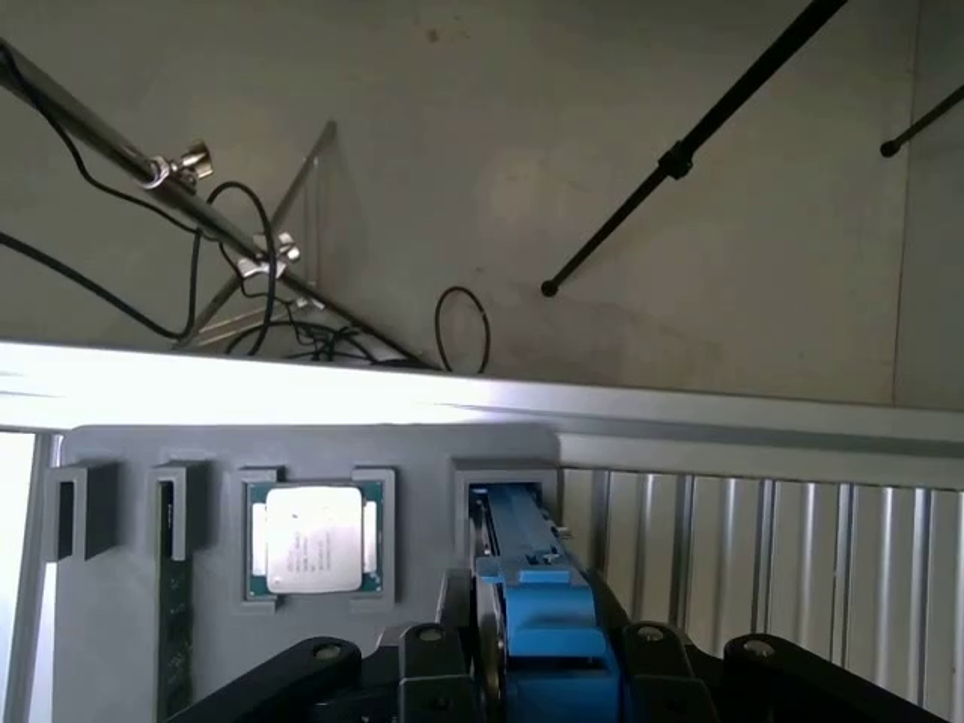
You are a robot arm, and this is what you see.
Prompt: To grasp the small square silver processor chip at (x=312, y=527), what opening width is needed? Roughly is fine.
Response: 4 cm.

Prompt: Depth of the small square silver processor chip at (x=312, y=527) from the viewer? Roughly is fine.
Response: 24 cm.

